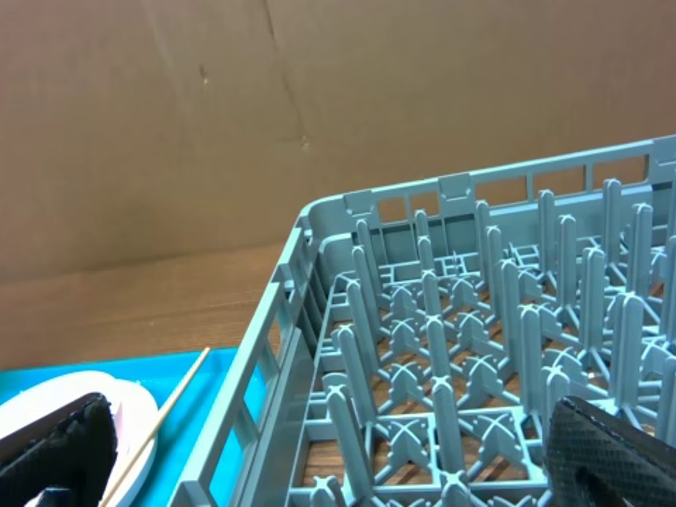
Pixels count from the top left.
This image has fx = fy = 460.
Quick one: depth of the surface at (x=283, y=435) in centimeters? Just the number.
27.8
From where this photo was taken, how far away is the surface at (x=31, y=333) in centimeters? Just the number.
57.8
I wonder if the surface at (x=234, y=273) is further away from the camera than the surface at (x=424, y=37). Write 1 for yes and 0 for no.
1
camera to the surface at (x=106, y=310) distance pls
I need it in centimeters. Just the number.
58.9
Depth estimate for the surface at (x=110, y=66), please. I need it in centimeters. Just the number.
56.9
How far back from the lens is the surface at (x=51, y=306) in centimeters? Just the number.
64.4
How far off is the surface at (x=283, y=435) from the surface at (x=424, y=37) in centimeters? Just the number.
43.9
